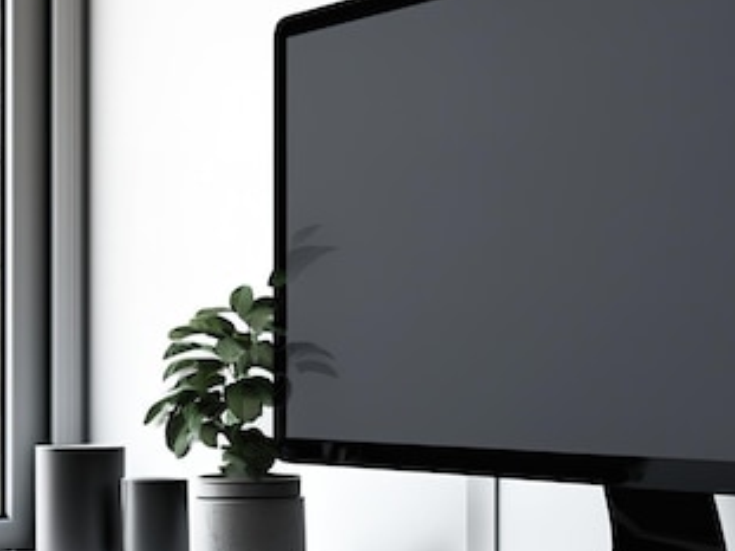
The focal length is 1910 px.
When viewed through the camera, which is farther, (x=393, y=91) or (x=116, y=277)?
(x=116, y=277)

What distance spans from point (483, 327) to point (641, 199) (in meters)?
0.26

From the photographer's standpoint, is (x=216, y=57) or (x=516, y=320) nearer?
(x=516, y=320)

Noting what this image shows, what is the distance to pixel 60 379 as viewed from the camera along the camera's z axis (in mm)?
2883

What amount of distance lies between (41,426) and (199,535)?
0.78m

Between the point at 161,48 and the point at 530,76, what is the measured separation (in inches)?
42.0

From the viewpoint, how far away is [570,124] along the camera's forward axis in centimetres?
177

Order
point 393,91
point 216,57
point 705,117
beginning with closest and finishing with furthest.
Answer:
1. point 705,117
2. point 393,91
3. point 216,57

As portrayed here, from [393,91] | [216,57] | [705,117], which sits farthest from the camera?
[216,57]

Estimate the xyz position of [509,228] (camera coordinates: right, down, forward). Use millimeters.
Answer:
(137, -46, 1842)

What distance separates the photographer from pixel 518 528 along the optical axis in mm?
2148

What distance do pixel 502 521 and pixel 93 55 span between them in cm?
113

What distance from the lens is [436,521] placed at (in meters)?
2.28

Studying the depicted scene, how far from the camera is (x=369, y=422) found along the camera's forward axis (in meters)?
2.03

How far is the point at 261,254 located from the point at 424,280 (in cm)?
62

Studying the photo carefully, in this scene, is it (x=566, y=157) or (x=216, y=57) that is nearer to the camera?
(x=566, y=157)

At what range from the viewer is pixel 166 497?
7.26ft

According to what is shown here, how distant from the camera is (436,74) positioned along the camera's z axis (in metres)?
1.95

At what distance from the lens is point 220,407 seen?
2213 millimetres

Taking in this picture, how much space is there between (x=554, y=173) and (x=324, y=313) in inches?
16.2

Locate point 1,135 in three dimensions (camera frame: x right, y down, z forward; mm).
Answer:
(-552, -210, 2888)

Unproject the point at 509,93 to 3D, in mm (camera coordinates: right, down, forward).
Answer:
(137, -176, 1844)

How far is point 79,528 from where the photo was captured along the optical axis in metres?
2.30
